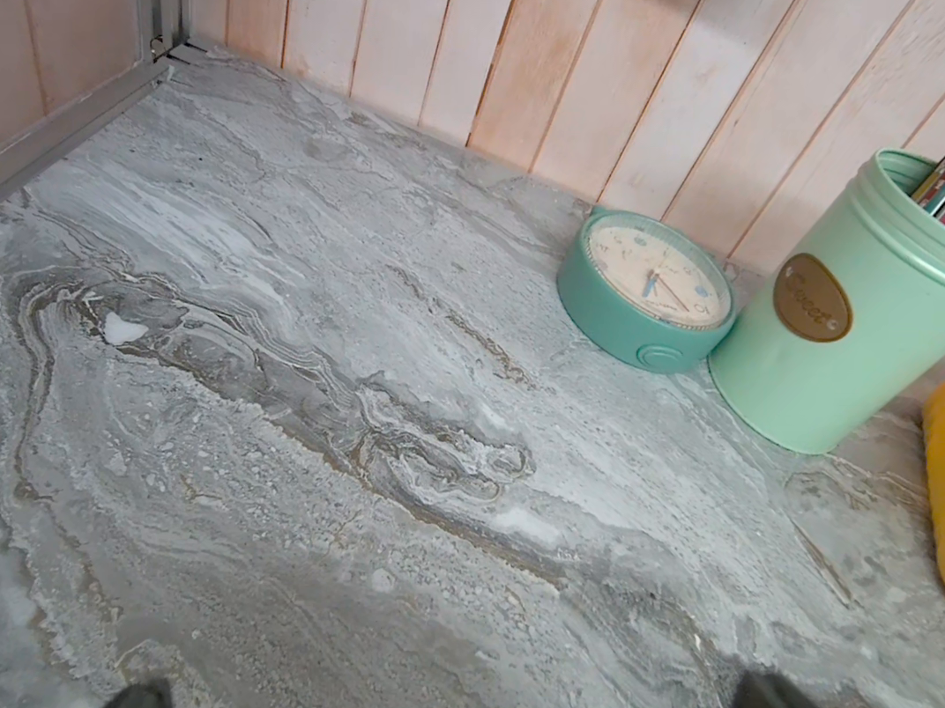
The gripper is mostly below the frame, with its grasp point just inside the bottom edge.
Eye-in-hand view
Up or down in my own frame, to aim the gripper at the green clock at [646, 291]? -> down
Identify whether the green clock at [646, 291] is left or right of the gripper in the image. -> right
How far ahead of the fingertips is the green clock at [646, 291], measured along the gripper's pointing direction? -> about 31.5 centimeters
